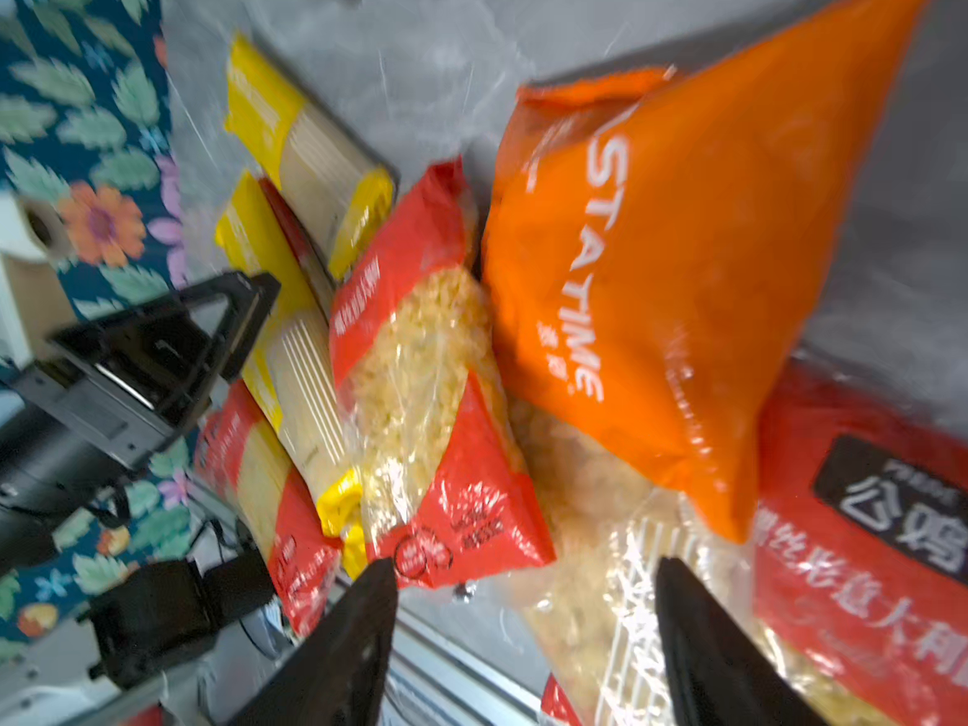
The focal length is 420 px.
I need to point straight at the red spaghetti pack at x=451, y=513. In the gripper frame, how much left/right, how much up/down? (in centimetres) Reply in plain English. In the gripper's own frame, pointing the fingers straight at the red spaghetti pack at x=451, y=513 calls for a shift of 2.9 centimetres to the left and 6.0 centimetres down.
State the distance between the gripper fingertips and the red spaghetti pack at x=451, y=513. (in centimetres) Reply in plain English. The red spaghetti pack at x=451, y=513 lies roughly 9.9 centimetres from the fingertips.
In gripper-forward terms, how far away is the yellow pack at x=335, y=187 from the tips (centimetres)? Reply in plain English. The fingertips would come level with the yellow pack at x=335, y=187 after a forward move of 27.7 centimetres.
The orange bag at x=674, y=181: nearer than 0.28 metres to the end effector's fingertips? Yes.
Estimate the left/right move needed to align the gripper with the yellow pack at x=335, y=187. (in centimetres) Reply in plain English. The left/right displacement of the yellow pack at x=335, y=187 relative to the tool tip is 14.1 centimetres to the left.
